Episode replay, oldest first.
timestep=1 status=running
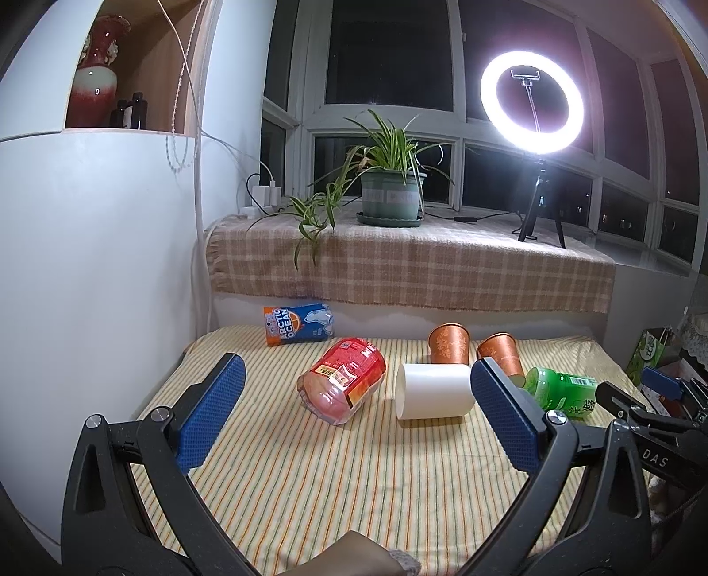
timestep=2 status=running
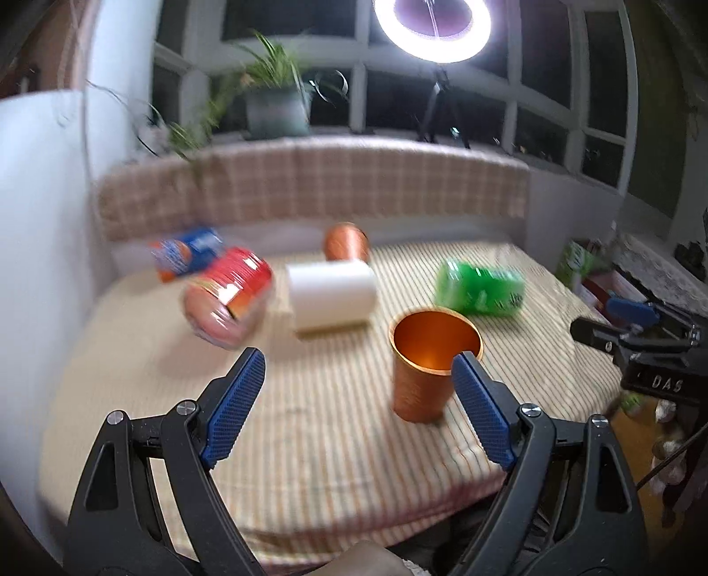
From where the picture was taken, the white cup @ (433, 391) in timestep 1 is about 29 cm away.
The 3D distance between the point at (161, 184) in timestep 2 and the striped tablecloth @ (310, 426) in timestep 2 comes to 44 cm.
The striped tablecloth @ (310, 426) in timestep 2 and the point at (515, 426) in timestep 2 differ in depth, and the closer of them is the point at (515, 426) in timestep 2.
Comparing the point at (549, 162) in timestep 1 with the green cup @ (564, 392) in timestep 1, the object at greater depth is the point at (549, 162) in timestep 1.
